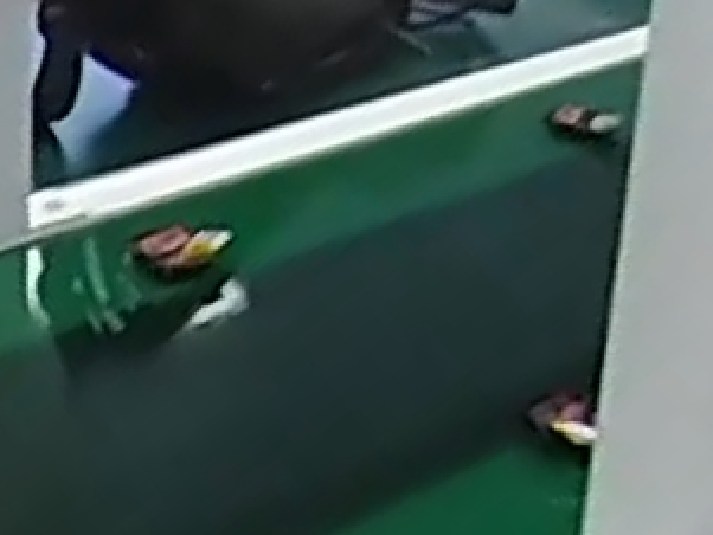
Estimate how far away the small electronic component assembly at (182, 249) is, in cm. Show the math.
Edges: (133, 261), (233, 235)
Real size ≈ 5.7 cm
Size in the image = √((233 - 133)² + (261 - 235)²) = 103 px
Focal length ≈ 1690 px
Distance = focal length × real size / size in the image = 1690 × 5.7 / 103 = 93.5 cm
